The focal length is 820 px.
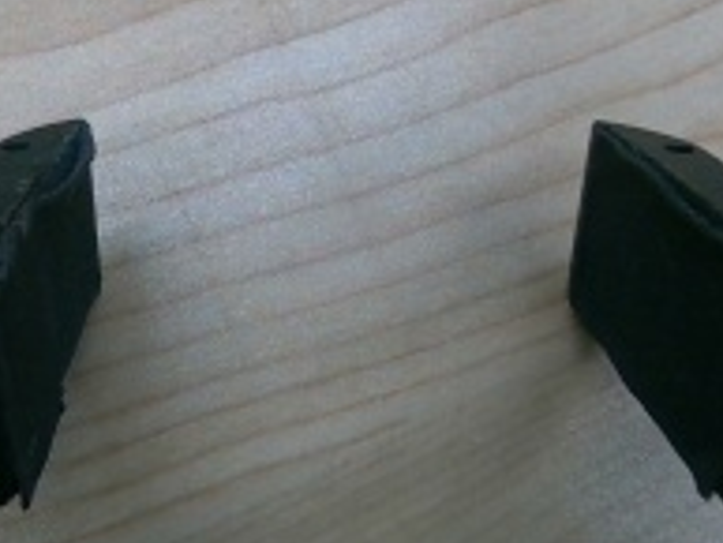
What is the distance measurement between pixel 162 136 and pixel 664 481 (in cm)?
7.8

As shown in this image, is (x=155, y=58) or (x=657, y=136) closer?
(x=657, y=136)

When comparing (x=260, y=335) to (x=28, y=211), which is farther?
(x=260, y=335)

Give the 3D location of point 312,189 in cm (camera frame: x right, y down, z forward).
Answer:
(-0.7, -1.1, 11.1)

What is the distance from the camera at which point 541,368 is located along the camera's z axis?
10.7 cm

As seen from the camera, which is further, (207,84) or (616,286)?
(207,84)

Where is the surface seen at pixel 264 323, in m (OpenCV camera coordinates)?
(-0.013, 0.007, 0.104)

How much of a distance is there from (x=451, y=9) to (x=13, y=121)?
0.07 m

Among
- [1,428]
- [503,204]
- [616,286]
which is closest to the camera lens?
[1,428]

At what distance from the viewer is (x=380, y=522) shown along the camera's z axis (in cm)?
9.9

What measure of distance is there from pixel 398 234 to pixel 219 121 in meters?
0.03

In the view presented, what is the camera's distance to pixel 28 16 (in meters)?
0.11

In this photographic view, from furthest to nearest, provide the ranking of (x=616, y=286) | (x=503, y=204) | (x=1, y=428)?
(x=503, y=204)
(x=616, y=286)
(x=1, y=428)

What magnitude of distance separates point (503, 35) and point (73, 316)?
0.08 metres

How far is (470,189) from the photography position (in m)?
0.11

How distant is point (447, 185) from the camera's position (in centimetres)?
11.4

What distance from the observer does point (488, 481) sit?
4.02 inches

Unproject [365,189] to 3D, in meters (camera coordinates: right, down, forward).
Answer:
(0.000, -0.011, 0.112)

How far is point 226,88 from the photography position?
114 mm

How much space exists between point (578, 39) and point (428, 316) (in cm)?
5.0

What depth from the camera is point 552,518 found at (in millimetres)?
102

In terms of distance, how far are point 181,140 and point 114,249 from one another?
18mm

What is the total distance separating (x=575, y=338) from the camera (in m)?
0.11
